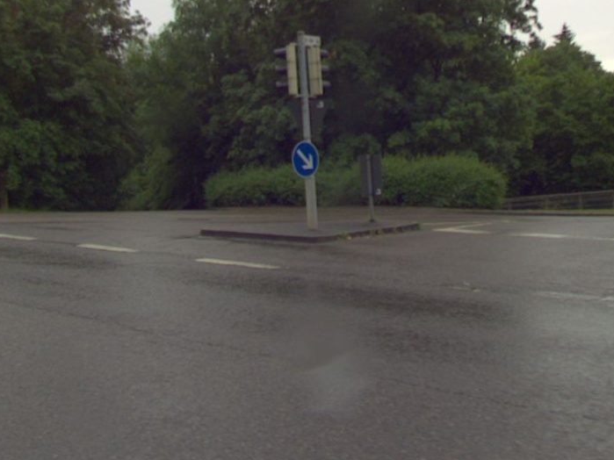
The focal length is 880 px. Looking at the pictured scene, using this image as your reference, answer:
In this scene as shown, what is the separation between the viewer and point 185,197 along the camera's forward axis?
50.6 metres

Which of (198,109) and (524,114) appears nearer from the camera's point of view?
(524,114)

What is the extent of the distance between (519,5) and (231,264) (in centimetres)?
2411

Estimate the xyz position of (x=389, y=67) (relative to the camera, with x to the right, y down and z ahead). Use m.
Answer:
(2.89, -5.54, 30.28)

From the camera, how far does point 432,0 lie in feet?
98.1

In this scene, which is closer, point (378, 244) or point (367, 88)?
point (378, 244)

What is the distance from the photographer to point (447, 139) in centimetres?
2896

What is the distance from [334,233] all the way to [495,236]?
301 cm

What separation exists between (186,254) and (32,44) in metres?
19.6

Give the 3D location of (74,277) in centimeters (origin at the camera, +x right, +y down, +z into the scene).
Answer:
(-288, 57, 1089)

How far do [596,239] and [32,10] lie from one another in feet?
74.1

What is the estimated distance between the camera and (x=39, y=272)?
11.3 meters

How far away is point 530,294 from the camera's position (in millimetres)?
9530

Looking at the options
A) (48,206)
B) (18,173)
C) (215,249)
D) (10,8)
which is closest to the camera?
(215,249)

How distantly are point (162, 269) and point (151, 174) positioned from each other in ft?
150

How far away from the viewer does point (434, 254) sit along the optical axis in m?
12.8

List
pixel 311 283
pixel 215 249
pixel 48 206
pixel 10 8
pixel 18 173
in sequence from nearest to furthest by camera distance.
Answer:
pixel 311 283 → pixel 215 249 → pixel 18 173 → pixel 48 206 → pixel 10 8

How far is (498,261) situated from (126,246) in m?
6.08

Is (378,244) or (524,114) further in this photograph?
(524,114)

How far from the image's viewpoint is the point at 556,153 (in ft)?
134

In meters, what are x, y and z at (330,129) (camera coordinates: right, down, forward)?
(0.83, -3.42, 30.42)

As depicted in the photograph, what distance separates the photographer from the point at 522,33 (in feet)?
114

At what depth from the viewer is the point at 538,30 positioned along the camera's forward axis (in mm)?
33294
